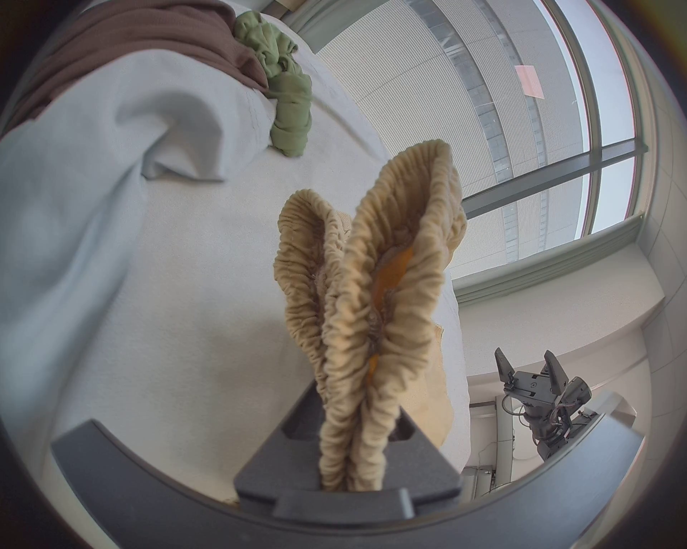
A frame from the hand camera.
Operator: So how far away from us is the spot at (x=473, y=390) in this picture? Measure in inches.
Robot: 68 in
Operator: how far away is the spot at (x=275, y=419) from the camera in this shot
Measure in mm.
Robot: 97 mm
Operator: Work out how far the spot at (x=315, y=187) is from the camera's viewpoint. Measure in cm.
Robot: 21 cm
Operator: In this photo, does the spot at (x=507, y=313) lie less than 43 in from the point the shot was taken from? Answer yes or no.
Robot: no
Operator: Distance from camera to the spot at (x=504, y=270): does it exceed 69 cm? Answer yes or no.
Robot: yes
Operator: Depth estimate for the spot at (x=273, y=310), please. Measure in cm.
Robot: 13 cm
